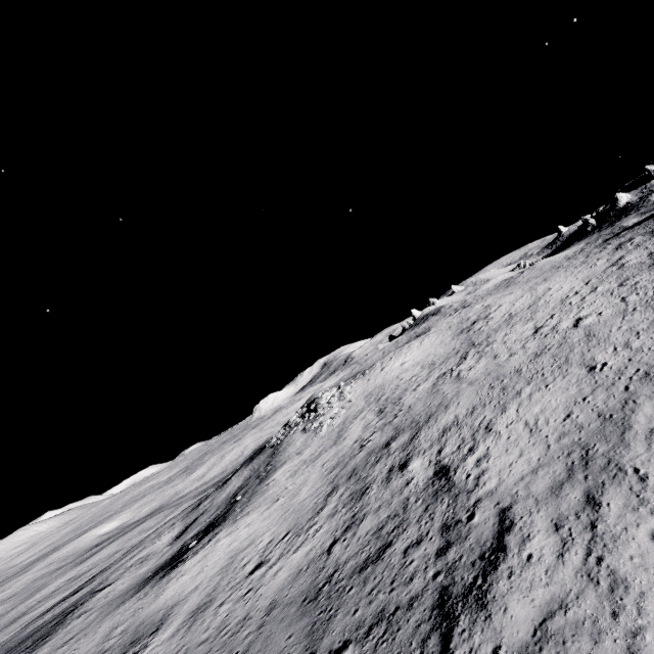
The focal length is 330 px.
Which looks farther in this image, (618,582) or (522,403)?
(522,403)

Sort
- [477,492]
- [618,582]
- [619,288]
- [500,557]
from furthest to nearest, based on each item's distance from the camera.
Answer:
[619,288]
[477,492]
[500,557]
[618,582]

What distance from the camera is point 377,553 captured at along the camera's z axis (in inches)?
554

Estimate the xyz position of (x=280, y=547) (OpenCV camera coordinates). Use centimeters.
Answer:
(-275, 1303, 1934)

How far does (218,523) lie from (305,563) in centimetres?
1726

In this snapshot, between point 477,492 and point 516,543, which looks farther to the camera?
point 477,492

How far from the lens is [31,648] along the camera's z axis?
85.8ft

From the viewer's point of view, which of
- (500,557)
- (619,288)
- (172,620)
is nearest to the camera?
(500,557)

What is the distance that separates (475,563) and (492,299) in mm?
44266

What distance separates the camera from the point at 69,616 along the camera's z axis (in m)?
28.1

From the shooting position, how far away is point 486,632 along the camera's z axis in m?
8.58

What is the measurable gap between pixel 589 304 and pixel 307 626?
27187 mm

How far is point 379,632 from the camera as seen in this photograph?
10.3 metres

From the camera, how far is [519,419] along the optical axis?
17000mm

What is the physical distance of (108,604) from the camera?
84.8 ft

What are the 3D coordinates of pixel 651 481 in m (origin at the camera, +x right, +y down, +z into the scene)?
(9.81, 4.68, 9.88)

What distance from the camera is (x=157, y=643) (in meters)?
16.9

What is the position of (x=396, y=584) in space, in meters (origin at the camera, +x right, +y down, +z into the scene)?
(2.53, 9.27, 11.80)

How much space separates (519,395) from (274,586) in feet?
54.3

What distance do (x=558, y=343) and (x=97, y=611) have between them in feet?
131

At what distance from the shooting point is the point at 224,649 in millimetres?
13703

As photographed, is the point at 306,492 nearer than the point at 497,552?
No

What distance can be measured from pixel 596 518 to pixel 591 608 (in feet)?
9.45
